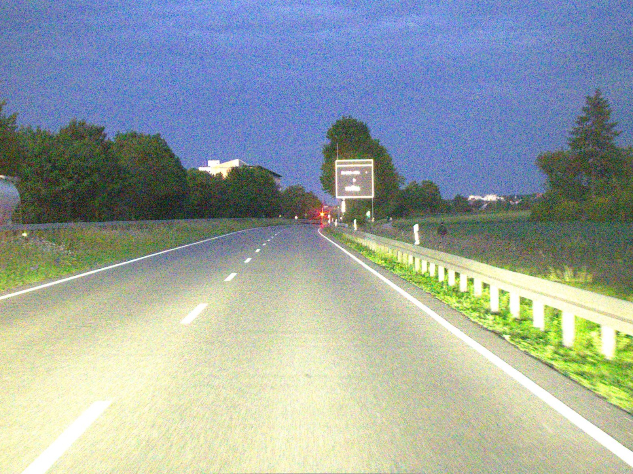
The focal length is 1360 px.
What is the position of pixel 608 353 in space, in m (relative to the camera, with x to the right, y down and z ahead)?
(3.23, 1.28, 15.01)

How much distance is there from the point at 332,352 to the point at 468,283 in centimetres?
1324

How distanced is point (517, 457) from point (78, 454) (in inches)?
111

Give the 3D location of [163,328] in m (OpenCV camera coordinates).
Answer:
(-2.03, 1.21, 18.00)

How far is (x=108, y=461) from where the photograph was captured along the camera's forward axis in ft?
27.6

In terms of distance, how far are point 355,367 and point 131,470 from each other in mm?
5589

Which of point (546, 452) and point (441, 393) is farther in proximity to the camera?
point (441, 393)

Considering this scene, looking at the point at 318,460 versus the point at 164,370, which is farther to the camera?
the point at 164,370

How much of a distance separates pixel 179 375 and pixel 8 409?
262 cm

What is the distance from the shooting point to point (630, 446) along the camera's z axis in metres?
9.07

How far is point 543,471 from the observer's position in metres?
8.22

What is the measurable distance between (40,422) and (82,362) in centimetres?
388

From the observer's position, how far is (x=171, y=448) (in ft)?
29.1

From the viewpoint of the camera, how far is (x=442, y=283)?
96.5 feet

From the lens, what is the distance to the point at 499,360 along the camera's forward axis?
46.8 feet

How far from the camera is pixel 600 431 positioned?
9.60 meters

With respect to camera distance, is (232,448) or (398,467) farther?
(232,448)

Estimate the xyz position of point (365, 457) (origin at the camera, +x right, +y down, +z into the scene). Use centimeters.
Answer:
(31, 138, 856)

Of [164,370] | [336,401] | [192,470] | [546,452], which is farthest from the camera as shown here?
[164,370]

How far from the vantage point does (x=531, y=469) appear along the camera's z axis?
8.17m

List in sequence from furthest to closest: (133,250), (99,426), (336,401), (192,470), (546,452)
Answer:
1. (133,250)
2. (336,401)
3. (99,426)
4. (546,452)
5. (192,470)

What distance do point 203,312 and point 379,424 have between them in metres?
10.8

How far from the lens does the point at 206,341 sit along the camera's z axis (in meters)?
16.2
